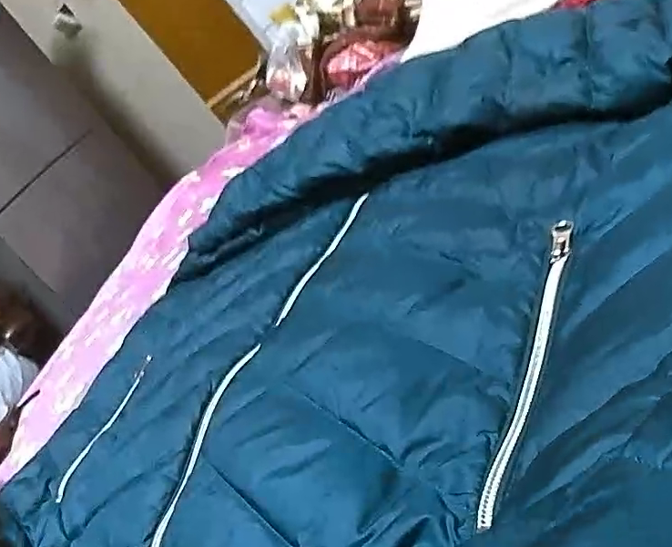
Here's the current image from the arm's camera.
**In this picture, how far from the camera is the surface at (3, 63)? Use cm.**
About 149.4 cm

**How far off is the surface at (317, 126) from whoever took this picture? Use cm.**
About 51.0 cm

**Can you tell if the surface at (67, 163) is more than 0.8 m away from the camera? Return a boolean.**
True

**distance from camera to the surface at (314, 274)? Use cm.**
About 35.4 cm

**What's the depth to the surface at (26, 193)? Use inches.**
About 58.1 in

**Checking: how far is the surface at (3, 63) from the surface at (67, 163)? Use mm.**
About 434 mm

